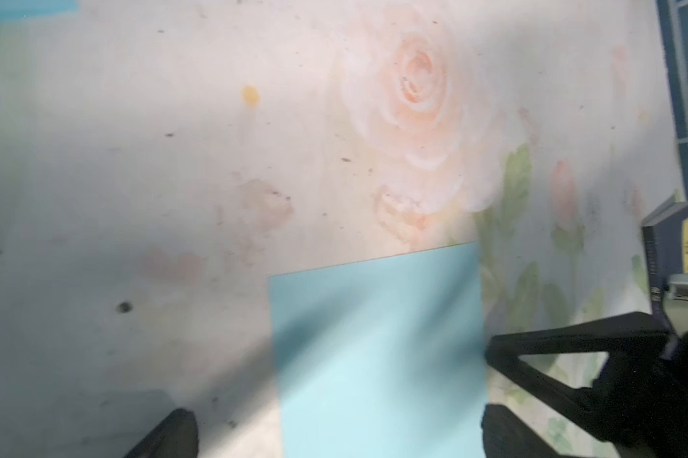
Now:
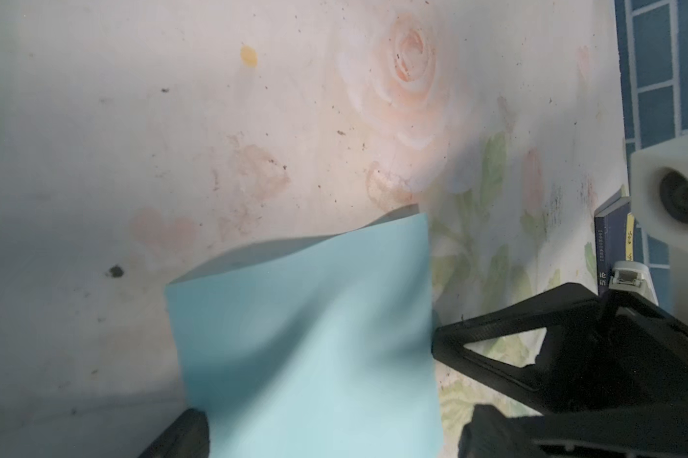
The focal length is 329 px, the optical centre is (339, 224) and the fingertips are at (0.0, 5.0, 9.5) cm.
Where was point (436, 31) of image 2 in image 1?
[446, 49]
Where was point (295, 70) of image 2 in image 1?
[297, 103]
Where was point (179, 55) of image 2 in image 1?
[181, 101]
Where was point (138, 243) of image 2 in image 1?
[145, 279]
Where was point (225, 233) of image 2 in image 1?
[230, 266]
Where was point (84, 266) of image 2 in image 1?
[96, 302]
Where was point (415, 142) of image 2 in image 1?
[427, 162]
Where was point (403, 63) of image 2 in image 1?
[411, 85]
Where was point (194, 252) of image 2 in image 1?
[199, 285]
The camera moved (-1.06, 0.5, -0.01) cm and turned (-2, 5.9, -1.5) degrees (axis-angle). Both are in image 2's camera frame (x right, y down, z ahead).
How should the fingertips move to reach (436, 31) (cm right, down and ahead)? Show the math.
Same point in image 1: (446, 49)
Lens distortion: small
Corrected for the turn = (446, 49) rotated by (2, -5.9, 1.5) degrees = (416, 42)
Disparity in x = 416 − 436 = -20 px
Pixels from centre = 416 − 339 = 77 px
Depth = (focal length × move right − pixels from centre × move ahead) ÷ disparity = (329 × (-1.06) − 77 × (-0.01)) ÷ (-20) = (-348.74 − (-0.77)) ÷ (-20) = -347.97 ÷ (-20) = 17.4 cm
Right of the camera ≈ 5.2 cm
Down from the camera ≈ -9.7 cm
Offset = (right, down, depth) − fingertips = (5.2, -9.7, 17.4) − (0.0, 5.0, 9.5) = (5.2, -14.7, 7.9) cm
Is that point where the fingertips would close? no
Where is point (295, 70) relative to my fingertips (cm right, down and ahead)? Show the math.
Same point in image 1: (297, 103)
Lens distortion: small
Corrected for the turn = (297, 103) rotated by (2, -5.9, 1.5) degrees = (265, 86)
Disparity in x = 265 − 295 = -30 px
Pixels from centre = 265 − 339 = -74 px
Depth = (focal length × move right − pixels from centre × move ahead) ÷ disparity = (329 × (-1.06) − (-74) × (-0.01)) ÷ (-30) = (-348.74 − 0.74) ÷ (-30) = -349.48 ÷ (-30) = 11.6 cm
Right of the camera ≈ -1.5 cm
Down from the camera ≈ -5.2 cm
Offset = (right, down, depth) − fingertips = (-1.5, -5.2, 11.6) − (0.0, 5.0, 9.5) = (-1.5, -10.2, 2.1) cm
Is that point where the fingertips would close? no
